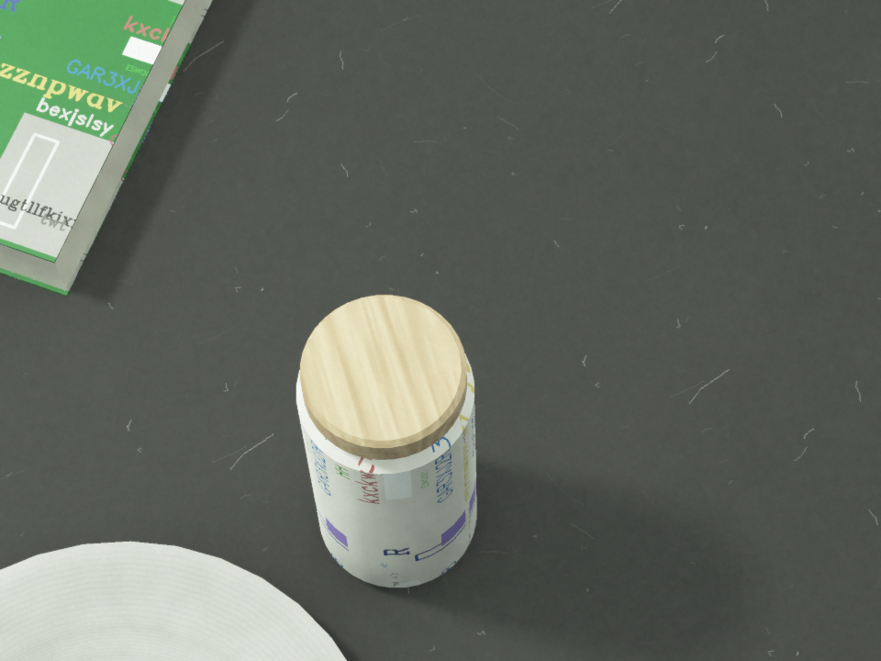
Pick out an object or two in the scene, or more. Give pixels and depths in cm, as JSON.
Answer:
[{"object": "jar", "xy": [390, 439], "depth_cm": 85.3}]

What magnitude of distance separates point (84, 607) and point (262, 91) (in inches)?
9.83

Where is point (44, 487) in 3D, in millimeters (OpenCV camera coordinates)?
(-162, 64, 1010)

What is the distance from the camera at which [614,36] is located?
1094 millimetres

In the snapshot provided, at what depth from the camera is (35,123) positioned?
104.3cm

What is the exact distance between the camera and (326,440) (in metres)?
0.872

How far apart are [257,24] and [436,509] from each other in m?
0.286

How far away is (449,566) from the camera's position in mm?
982

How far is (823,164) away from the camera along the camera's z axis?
106.5cm

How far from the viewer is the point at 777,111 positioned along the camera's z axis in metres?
1.076

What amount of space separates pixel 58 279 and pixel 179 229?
0.188ft

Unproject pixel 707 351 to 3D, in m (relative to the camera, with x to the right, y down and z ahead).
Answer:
(0.112, 0.009, 1.029)

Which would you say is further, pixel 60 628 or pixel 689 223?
pixel 689 223

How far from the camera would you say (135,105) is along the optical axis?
1.054 m

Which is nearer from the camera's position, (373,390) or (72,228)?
(373,390)

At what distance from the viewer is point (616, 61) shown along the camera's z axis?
3.571 feet

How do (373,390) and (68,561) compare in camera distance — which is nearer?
(373,390)

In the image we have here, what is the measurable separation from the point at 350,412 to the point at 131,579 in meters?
0.167
